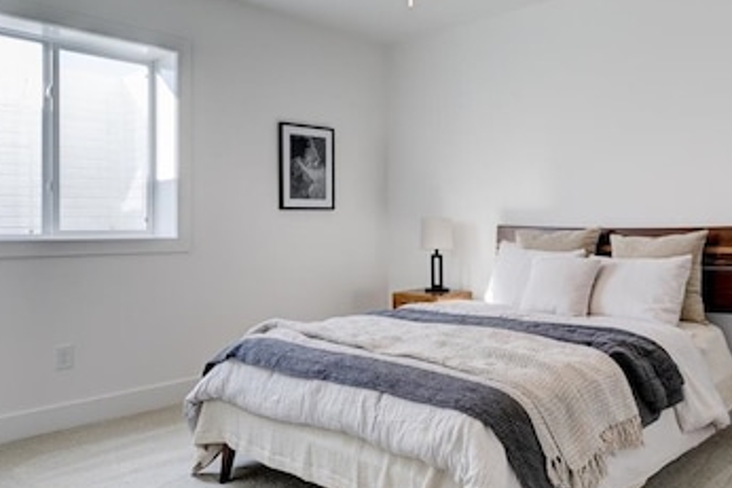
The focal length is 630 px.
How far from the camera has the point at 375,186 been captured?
18.2 ft

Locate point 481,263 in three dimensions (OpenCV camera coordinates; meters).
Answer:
(0.91, 0.14, 4.83)

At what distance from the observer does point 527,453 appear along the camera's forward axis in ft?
6.23

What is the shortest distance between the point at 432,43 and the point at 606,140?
1.83m

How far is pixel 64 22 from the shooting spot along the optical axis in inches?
150

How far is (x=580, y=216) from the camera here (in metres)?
4.17

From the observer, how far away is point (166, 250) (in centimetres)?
427

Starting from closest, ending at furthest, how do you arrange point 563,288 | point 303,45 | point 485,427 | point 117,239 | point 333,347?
point 485,427
point 333,347
point 563,288
point 117,239
point 303,45

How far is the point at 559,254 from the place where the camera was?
3645 mm

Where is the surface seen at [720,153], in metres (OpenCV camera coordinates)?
(2.09, -0.54, 3.48)

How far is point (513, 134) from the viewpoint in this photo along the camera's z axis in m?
4.59

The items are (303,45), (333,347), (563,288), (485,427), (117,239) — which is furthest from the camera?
(303,45)

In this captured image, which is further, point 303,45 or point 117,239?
point 303,45

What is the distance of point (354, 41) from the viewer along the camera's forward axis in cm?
531

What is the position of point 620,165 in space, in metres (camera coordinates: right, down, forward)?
(1.67, -0.51, 3.94)

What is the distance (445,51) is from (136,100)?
2347 millimetres

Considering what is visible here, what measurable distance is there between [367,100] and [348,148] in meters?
0.48

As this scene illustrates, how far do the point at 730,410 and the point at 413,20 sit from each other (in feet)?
11.4

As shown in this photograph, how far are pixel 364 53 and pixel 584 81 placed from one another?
202 cm

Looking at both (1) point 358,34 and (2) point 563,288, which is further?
(1) point 358,34

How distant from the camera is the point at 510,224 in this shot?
181 inches

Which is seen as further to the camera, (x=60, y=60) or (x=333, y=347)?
(x=60, y=60)

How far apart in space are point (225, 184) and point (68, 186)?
3.13ft
